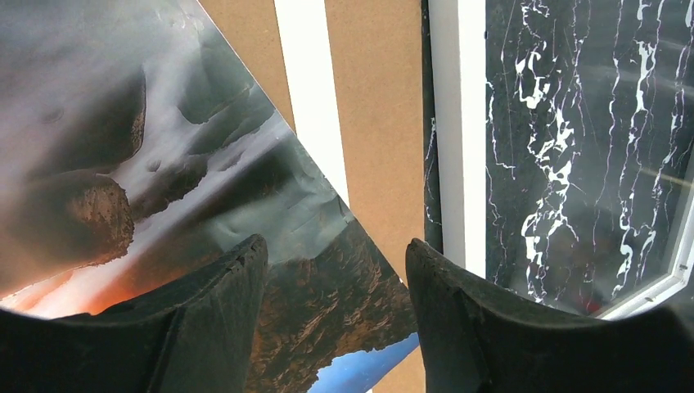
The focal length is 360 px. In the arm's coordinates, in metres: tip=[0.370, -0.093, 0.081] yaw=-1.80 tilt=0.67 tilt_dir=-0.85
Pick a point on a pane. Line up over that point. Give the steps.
Pane: at (591, 130)
Going straight down, the gripper lands at: (291, 198)
Offset right in the image ~ 0.265 m
Offset up in the image ~ 0.022 m
Image right, in the arm's axes = (cos(yaw), sin(yaw)) = (cos(-1.80), sin(-1.80)) = (-0.227, -0.974)
Image up, in the arm's axes = (-sin(yaw), cos(yaw)) = (0.974, -0.227)
Move = offset right * image right + offset up * image up = 0.265 * (-0.227, -0.974) + 0.022 * (0.974, -0.227) = (-0.039, -0.263) m
Goal = tip + move = (0.370, -0.093) + (-0.039, -0.263) = (0.331, -0.356) m
Distance to move = sqrt((-0.039)**2 + (-0.263)**2) = 0.266 m
Lined up before the move (within 0.02 m)? 0.266 >= 0.02, so no
